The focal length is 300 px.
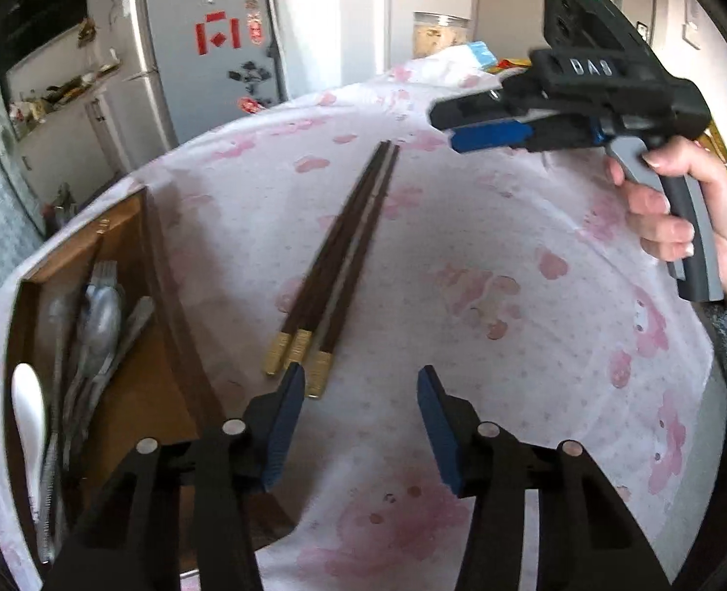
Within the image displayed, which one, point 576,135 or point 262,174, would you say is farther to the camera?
point 262,174

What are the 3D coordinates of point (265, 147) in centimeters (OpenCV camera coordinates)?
(-10.3, -15.7, 27.8)

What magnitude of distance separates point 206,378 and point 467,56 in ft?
1.576

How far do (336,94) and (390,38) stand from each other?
0.598 meters

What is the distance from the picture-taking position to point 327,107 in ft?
1.130

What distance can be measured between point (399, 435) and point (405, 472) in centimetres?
1.7

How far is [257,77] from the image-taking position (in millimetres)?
673

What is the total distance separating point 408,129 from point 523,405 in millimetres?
301

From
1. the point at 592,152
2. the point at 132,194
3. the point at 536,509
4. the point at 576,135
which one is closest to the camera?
the point at 536,509

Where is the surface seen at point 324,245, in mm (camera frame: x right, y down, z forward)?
(-24, -32, 185)

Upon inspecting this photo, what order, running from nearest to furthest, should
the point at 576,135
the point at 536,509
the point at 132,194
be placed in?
the point at 536,509 → the point at 576,135 → the point at 132,194

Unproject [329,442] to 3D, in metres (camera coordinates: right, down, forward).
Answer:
(-0.014, 0.062, 0.116)

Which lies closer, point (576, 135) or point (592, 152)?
point (576, 135)

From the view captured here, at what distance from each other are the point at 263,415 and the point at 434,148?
0.283 meters

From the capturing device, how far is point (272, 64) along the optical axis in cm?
67.6

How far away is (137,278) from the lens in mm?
162

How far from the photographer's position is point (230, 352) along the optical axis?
5.53 inches

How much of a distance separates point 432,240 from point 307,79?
0.848 metres

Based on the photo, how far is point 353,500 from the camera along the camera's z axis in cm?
10.1

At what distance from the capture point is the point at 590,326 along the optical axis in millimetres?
149

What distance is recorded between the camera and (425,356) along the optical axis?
5.55 inches

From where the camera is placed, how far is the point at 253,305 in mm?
158

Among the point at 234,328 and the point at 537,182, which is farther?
the point at 537,182
